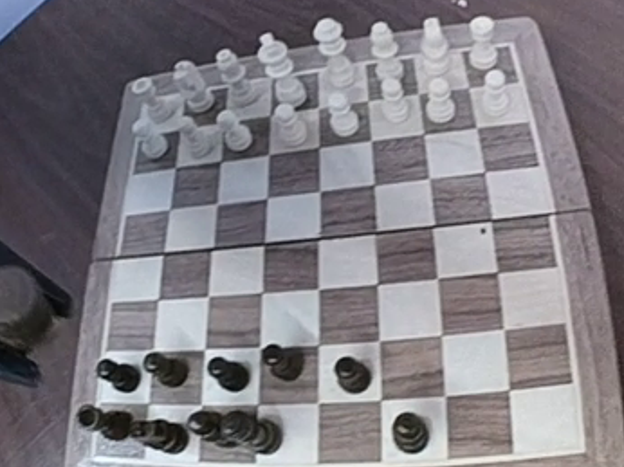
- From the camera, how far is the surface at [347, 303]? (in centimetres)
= 31.0
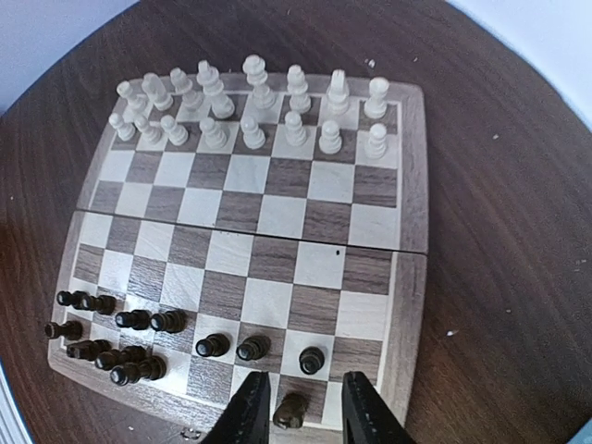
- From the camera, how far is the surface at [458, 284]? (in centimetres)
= 21.1
